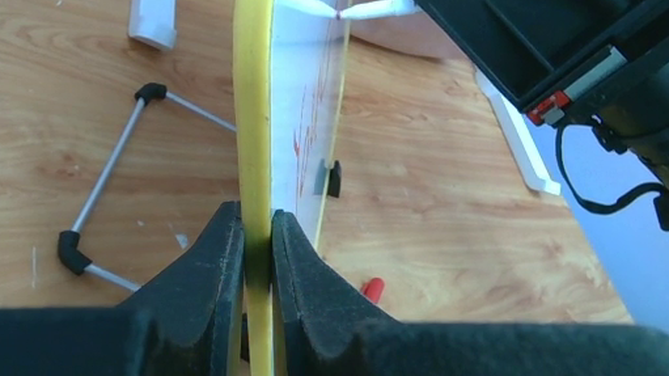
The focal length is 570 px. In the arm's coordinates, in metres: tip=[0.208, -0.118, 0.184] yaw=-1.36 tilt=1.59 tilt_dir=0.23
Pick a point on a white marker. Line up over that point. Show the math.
White marker: pixel (398, 7)
Going straight down, the gripper lands at: (257, 221)
Offset right in the picture ≈ 0.080 m
Offset up in the picture ≈ 0.162 m
Picture right, in the arm's axes = (cos(yaw), sin(yaw)) = (cos(-1.36), sin(-1.36)) = (0.209, -0.978)
Picture up, in the arm's axes = (-sin(yaw), cos(yaw)) = (0.978, 0.209)
Move = offset right × picture right + offset up × picture up = 0.080 × (0.209, -0.978) + 0.162 × (0.978, 0.209) = (0.175, -0.044) m
New position = tip + move = (0.208, -0.118) + (0.175, -0.044) = (0.383, -0.162) m
Distance to move = √(0.175² + (-0.044)²) = 0.180 m
Lined up to begin with (within 0.02 m)? 0.180 ≥ 0.02, so no
